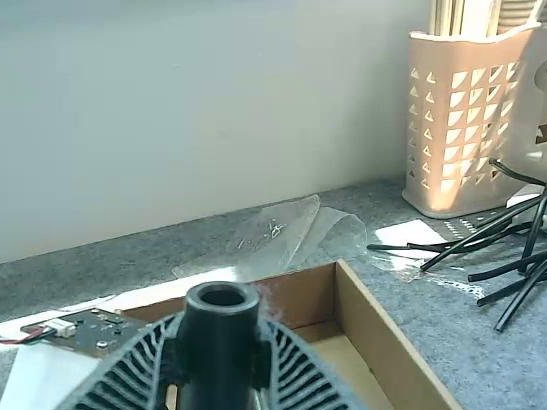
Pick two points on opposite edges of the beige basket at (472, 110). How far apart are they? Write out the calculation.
Real size ≈ 15.7 cm
Opposite edges: (474, 212), (480, 39)
Size in the image = √((480 - 474)² + (212 - 39)²) = 173 px
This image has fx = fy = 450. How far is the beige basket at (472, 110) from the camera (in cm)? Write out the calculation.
Depth = focal length × real size / size in the image = 450 × 15.7 / 173 = 40.8 cm
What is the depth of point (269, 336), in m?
0.12
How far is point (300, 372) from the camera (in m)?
0.10
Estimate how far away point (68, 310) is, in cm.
37.8
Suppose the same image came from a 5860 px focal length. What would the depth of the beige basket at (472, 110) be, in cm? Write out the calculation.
Depth = focal length × real size / size in the image = 5860 × 15.7 / 173 = 531.8 cm
